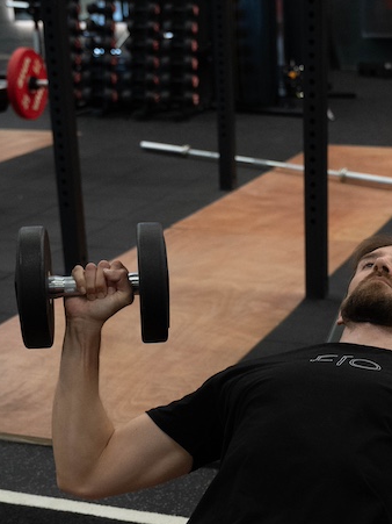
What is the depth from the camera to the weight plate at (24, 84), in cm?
523.8
